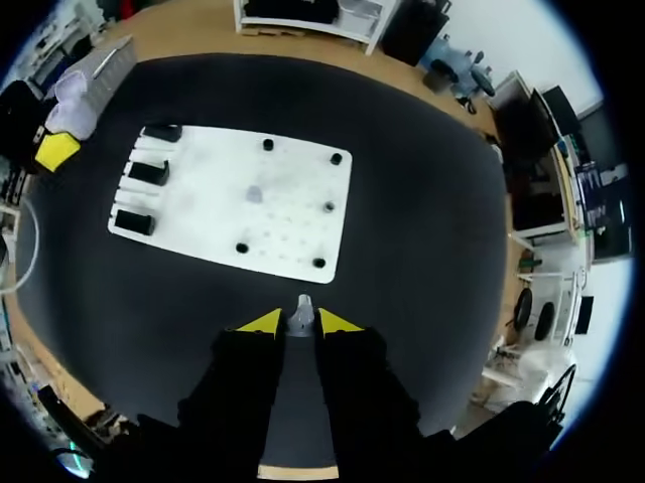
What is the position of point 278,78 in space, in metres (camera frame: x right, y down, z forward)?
(-0.045, -0.234, 0.254)

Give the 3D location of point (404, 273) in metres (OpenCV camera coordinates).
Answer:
(0.119, 0.047, 0.243)

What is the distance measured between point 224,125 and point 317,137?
0.122 metres

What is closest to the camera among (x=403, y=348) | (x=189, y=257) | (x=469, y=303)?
(x=189, y=257)

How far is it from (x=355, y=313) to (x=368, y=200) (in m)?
0.133

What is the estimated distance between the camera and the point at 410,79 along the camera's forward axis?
4.216 feet

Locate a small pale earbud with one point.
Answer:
(301,313)

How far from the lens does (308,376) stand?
0.212 metres

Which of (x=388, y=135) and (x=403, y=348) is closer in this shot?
(x=403, y=348)

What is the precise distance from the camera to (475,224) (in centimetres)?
27.5

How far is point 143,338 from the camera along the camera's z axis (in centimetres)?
18.4

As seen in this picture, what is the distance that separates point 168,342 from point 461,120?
221.0cm

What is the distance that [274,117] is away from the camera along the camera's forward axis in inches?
9.59

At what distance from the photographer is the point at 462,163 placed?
0.942 ft

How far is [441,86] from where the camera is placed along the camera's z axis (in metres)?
1.208

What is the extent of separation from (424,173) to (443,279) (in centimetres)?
15.4

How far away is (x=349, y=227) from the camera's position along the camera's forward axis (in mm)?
239

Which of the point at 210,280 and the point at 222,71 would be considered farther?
the point at 222,71
